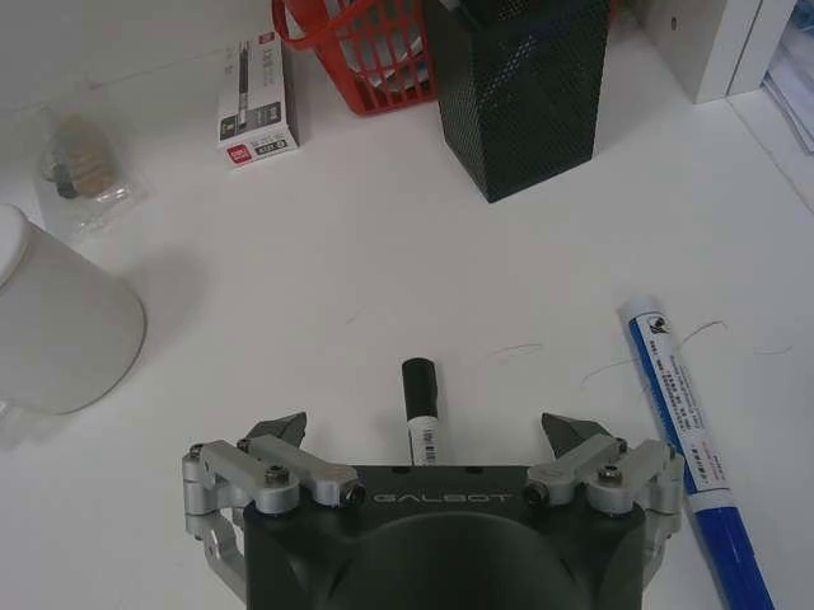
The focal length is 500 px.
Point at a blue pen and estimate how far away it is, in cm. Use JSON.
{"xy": [677, 406], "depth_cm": 21.1}
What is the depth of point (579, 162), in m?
0.306
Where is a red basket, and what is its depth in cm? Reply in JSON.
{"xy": [369, 43], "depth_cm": 31.8}
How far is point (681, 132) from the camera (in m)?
0.305
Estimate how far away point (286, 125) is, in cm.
36.4
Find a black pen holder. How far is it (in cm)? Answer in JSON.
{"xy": [518, 64], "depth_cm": 23.8}
